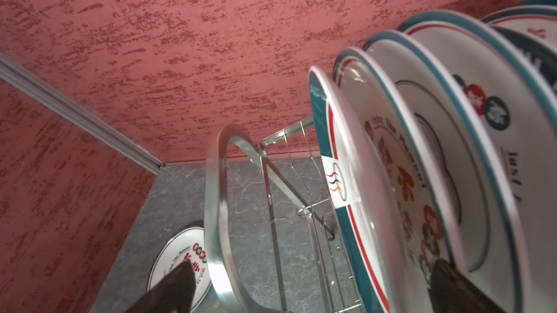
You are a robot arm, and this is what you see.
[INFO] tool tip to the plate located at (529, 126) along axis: 36 millimetres.
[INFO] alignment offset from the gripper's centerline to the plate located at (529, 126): Right 97 millimetres; up 46 millimetres.
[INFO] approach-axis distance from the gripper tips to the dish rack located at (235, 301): 29 millimetres.
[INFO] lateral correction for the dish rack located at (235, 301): Left.
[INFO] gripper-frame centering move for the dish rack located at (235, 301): Left 46 millimetres; down 60 millimetres.
